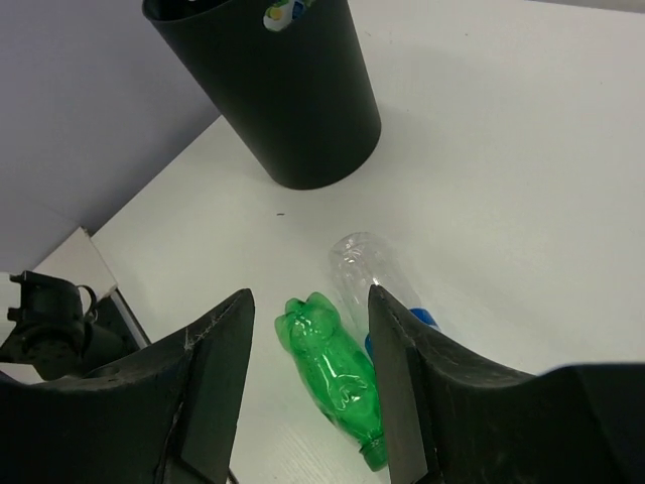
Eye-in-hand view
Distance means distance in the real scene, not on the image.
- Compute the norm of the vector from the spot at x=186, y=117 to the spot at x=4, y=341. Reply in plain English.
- The spot at x=4, y=341 lies at a distance from the spot at x=186, y=117 of about 46 cm.
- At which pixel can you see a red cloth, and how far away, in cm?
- I don't see the red cloth anywhere in the frame.
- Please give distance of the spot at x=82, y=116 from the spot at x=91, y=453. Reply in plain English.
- The real-world distance between the spot at x=82, y=116 and the spot at x=91, y=453 is approximately 68 cm.
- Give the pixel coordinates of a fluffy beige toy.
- I can't spot any fluffy beige toy.
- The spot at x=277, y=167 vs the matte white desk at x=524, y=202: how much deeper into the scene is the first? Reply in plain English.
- The additional distance from the camera to the spot at x=277, y=167, beyond the matte white desk at x=524, y=202, is 9 cm.
